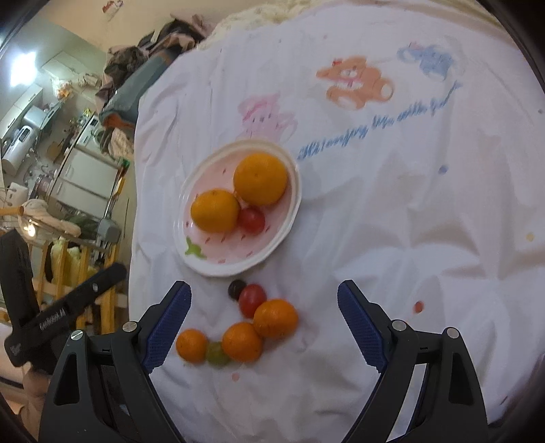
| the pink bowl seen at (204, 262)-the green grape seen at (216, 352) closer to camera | the green grape |
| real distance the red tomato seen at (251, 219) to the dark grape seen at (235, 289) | 3 inches |
